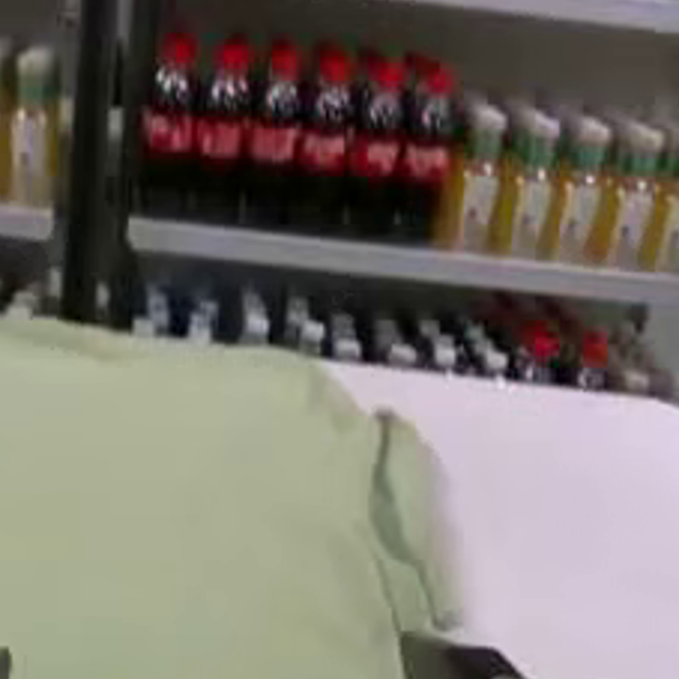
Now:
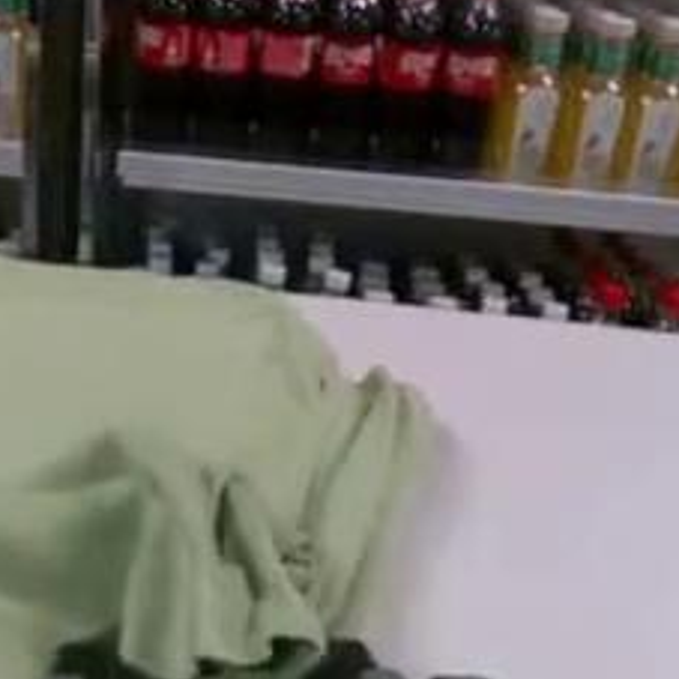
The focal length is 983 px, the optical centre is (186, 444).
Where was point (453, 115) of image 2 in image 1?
[411, 195]
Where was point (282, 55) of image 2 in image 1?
[269, 143]
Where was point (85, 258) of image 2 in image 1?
[105, 311]
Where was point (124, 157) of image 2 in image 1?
[133, 224]
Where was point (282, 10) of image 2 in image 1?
[269, 106]
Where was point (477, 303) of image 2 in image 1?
[430, 352]
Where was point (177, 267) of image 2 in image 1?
[173, 318]
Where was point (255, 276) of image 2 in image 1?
[245, 329]
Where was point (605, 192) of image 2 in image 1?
[536, 262]
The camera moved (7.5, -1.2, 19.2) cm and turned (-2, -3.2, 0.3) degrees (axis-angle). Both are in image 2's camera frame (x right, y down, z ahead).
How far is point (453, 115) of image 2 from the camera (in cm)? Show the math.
In image 1: (411, 195)
Lens distortion: small
With the camera's turn undone = (411, 195) rotated by (2, 3.2, -0.3) degrees = (471, 153)
Parallax in y = 153 - 115 = 38 px
Pixels from centre = 153 - 444 = -291 px
Depth = (focal length * move down - pixels from centre * move ahead) / parallax = (983 * (-1.2) - (-291) * 19.2) / 38 = (-1179.6 - (-5587.2)) / 38 = 4407.6 / 38 = 116.0 cm
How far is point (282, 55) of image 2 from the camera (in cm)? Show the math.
In image 1: (269, 143)
Lens distortion: small
With the camera's turn undone = (269, 143) rotated by (2, 3.2, -0.3) degrees = (324, 102)
Parallax in y = 102 - 55 = 47 px
Pixels from centre = 102 - 444 = -342 px
Depth = (focal length * move down - pixels from centre * move ahead) / parallax = (983 * (-1.2) - (-342) * 19.2) / 47 = (-1179.6 - (-6566.4)) / 47 = 5386.8 / 47 = 114.6 cm
